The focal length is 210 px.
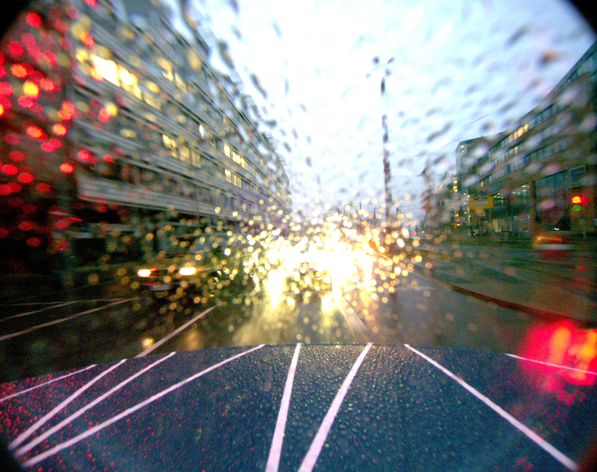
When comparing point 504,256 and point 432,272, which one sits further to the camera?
point 504,256

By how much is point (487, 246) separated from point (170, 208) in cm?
3159

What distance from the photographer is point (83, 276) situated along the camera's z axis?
12211 mm

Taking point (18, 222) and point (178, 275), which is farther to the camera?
point (18, 222)

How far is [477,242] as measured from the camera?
26651mm

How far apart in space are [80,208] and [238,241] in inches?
525

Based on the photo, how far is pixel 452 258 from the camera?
44.1 feet

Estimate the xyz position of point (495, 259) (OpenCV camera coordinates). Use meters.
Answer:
(11.55, 1.26, 12.36)

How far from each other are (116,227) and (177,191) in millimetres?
5010

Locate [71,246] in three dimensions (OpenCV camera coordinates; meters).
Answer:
(-10.52, 0.35, 9.68)

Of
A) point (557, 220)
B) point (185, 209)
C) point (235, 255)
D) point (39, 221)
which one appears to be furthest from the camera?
point (557, 220)

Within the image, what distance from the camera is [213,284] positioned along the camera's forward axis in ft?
19.3

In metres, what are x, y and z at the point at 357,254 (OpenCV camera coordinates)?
(4.48, 1.24, 16.23)

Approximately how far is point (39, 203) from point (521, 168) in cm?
6784

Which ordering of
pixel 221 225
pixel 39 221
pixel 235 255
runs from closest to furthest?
1. pixel 235 255
2. pixel 39 221
3. pixel 221 225

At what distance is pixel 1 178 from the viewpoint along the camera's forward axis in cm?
955

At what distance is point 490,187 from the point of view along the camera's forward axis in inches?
2124

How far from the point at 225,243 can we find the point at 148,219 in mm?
13988

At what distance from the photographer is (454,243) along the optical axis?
28.8 m

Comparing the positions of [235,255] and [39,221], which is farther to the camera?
[39,221]

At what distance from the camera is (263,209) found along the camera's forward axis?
3914 centimetres

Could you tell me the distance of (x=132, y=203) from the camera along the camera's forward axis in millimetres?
14372

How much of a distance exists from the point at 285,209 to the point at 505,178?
52.7 metres
